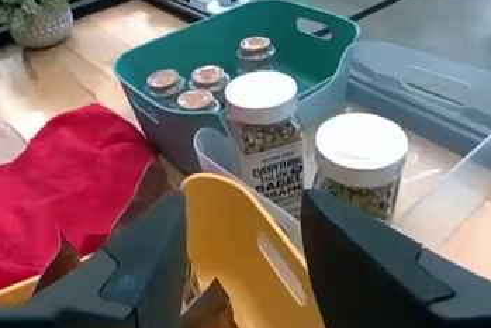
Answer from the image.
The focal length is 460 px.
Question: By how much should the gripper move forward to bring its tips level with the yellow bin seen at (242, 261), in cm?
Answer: approx. 13.8 cm

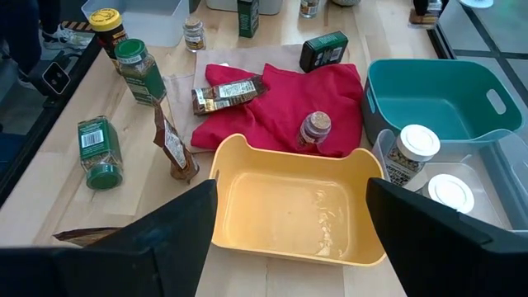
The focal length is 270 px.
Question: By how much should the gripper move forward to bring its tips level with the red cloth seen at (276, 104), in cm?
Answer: approx. 35.7 cm

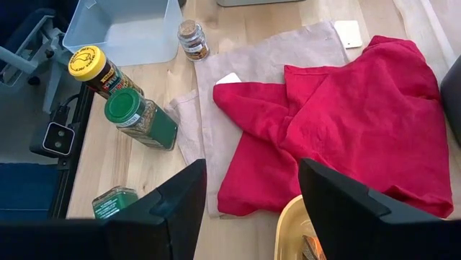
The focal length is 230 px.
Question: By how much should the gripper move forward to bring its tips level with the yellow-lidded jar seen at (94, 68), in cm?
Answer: approx. 21.0 cm

